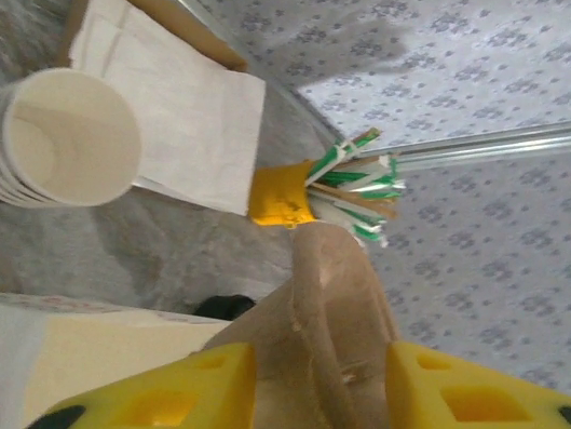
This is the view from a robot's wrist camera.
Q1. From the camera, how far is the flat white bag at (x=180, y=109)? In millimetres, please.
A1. Close to 523 mm.

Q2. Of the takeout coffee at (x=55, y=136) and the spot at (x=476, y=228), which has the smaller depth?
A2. The takeout coffee at (x=55, y=136) is the nearer one.

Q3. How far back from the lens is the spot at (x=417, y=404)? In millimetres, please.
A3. Somewhere near 67 mm.

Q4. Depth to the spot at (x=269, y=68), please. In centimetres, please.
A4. 73.6 cm from the camera.

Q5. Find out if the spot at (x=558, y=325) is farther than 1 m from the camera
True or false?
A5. False.

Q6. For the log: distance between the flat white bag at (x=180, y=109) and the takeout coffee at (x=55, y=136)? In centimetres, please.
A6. ~18.7 cm

